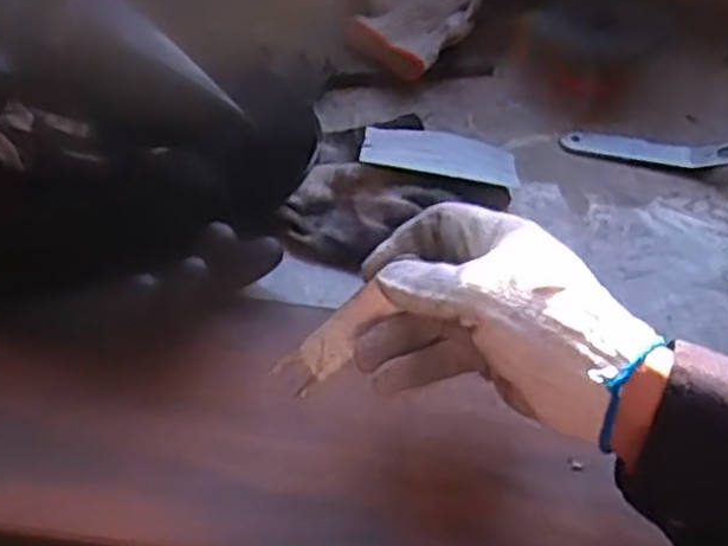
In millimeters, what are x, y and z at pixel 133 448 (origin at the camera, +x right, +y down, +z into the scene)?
(-118, 89, 425)

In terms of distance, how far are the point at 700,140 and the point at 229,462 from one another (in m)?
0.39

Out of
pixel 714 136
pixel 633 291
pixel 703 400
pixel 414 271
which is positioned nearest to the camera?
pixel 703 400

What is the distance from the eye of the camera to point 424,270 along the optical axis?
14.80 inches

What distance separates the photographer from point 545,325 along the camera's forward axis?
0.33 metres

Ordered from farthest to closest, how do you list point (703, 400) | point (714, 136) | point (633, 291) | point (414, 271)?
point (714, 136), point (633, 291), point (414, 271), point (703, 400)

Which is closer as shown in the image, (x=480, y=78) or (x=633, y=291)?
(x=633, y=291)

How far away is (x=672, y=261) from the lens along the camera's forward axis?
50.5 cm

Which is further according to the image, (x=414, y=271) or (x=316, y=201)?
(x=316, y=201)

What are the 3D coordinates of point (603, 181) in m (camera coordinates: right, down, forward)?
(0.158, -0.060, 0.555)

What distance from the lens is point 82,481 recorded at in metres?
0.41

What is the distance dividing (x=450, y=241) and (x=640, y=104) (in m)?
0.29

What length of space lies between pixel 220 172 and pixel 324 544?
8.76 inches

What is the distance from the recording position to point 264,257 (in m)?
0.47

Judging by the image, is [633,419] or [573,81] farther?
[573,81]

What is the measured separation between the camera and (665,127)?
0.59 meters

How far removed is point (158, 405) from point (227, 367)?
4.1 centimetres

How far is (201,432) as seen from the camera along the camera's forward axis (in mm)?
426

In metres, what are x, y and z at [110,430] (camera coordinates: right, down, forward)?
(-0.131, 0.081, 0.432)

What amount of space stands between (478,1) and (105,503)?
1.394ft

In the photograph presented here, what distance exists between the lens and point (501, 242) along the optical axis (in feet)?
1.18

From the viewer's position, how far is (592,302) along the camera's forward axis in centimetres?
33.7

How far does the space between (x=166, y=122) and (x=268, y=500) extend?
8.58 inches
